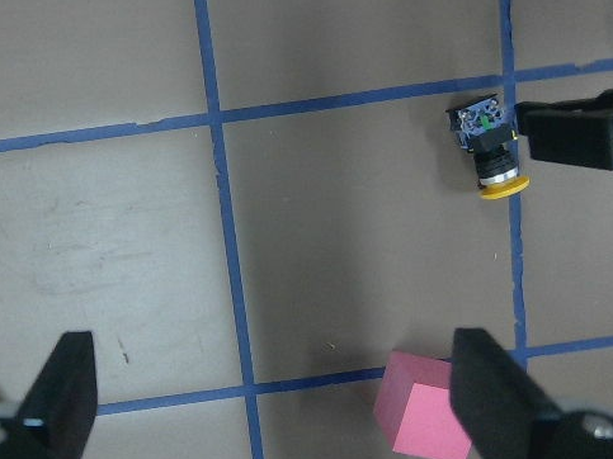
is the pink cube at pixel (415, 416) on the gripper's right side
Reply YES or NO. YES.
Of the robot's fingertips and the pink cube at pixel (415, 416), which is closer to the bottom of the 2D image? The pink cube at pixel (415, 416).
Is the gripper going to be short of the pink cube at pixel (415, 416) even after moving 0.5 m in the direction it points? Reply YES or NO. NO.
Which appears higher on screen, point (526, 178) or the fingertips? Point (526, 178).
